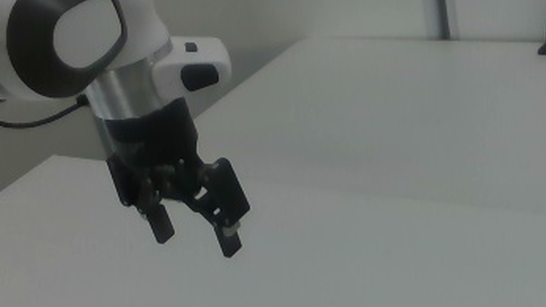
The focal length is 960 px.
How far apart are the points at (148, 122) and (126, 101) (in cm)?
3.1
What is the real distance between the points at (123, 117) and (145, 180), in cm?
8.0
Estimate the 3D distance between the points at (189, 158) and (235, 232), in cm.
8.8
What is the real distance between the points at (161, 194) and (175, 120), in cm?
9.6
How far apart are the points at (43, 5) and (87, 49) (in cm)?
4.6
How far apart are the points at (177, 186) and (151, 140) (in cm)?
5.7
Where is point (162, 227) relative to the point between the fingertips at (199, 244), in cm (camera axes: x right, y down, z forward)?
-4.0, -1.8, 1.4
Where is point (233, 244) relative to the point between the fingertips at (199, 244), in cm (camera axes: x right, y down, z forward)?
4.1, 0.0, -4.1
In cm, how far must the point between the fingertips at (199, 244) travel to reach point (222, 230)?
5.9
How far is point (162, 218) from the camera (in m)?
0.981
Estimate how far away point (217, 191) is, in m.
0.878
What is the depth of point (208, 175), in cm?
87.1
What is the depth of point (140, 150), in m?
0.864
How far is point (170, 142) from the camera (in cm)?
86.7
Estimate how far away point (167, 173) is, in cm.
90.4
